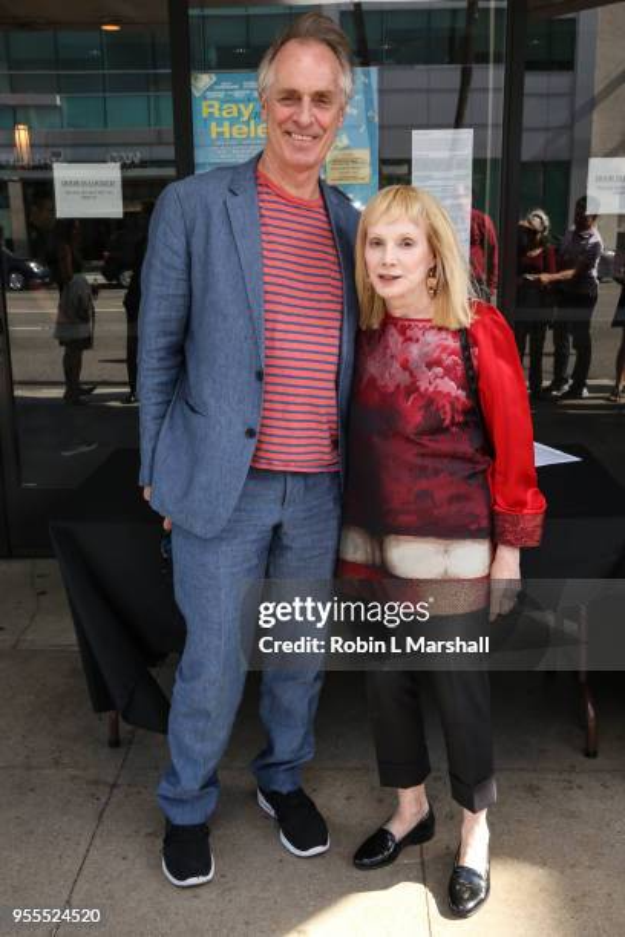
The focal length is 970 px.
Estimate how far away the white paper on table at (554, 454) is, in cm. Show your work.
Opposite edges: (535, 462), (581, 459)
Physical size ≈ 15.7 cm
Apparent size = sqrt((581 - 535)^2 + (462 - 459)^2) = 46 px
Distance = focal length * physical size / apparent size = 970 * 15.7 / 46 = 331.1 cm
